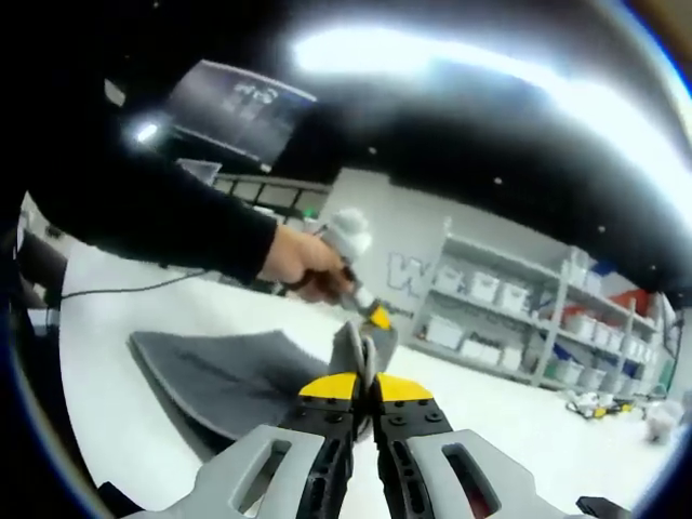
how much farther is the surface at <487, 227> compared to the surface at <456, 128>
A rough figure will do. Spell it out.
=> sixty-seven centimetres
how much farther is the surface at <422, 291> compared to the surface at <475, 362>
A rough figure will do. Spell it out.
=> forty-four centimetres
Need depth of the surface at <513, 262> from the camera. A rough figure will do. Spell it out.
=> two hundred fourteen centimetres
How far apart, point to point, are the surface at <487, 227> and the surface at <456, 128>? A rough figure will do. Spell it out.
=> one hundred forty centimetres
